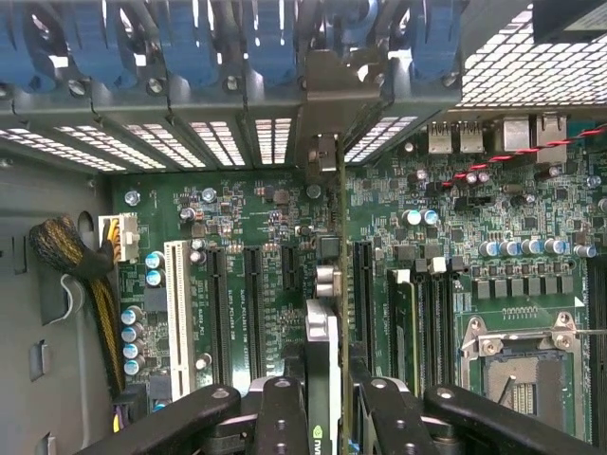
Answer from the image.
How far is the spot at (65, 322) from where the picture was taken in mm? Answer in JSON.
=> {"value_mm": 169}
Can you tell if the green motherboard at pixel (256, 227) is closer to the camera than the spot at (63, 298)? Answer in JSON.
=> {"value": false}
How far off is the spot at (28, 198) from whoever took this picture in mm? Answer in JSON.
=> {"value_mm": 146}
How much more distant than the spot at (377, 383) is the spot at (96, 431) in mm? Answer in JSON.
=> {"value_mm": 73}
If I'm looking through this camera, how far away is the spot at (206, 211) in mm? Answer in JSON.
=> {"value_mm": 211}
